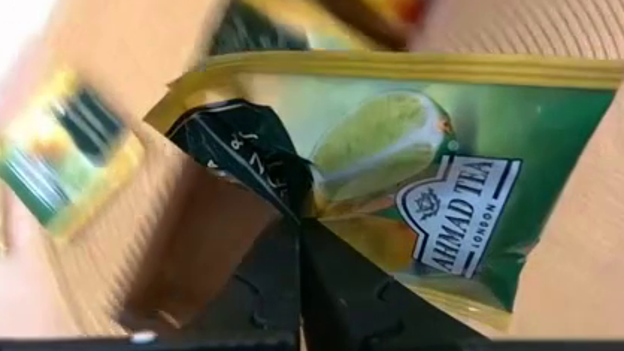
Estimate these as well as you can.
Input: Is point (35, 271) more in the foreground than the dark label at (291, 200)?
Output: no
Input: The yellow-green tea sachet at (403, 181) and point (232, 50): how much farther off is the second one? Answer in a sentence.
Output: Point (232, 50) is 86 millimeters farther back.
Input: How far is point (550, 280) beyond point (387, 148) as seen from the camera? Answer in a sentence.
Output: I'd say 146 millimeters.
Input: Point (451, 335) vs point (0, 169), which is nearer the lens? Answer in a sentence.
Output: It looks like point (451, 335) is nearer.
